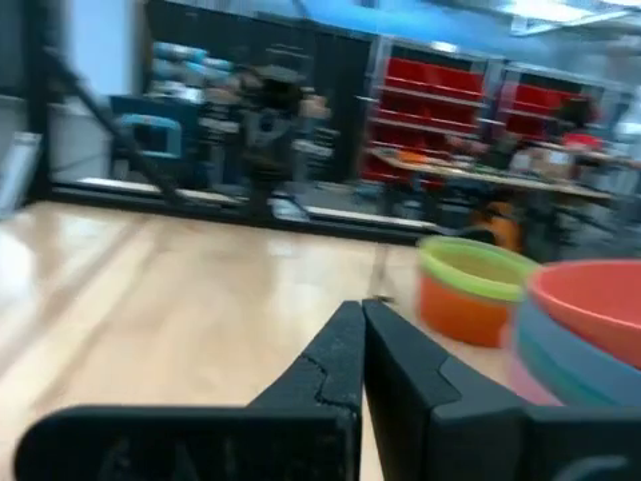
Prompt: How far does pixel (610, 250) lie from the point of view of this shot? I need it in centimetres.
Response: Its depth is about 344.3 centimetres.

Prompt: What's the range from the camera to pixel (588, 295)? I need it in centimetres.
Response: Roughly 27.8 centimetres.

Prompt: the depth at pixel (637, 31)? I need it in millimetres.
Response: It's roughly 4639 millimetres from the lens.

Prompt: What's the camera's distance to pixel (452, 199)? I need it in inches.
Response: Its depth is about 121.8 inches.

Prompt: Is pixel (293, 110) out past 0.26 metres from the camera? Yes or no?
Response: yes

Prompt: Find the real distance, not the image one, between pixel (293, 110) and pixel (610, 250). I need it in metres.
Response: It's about 3.729 metres.

